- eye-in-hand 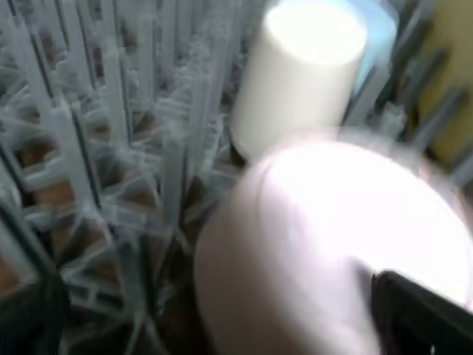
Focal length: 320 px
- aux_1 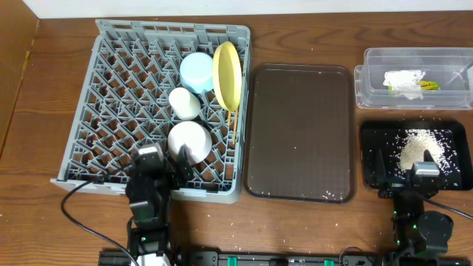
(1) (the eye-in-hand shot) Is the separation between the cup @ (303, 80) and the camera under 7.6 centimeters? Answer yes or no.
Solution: No
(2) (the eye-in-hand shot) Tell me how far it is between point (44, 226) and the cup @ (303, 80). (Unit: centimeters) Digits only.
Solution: 17.2
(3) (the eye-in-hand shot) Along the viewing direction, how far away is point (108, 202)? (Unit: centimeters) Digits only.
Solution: 20.2
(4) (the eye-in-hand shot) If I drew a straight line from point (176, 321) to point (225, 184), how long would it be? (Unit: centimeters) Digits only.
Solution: 9.5
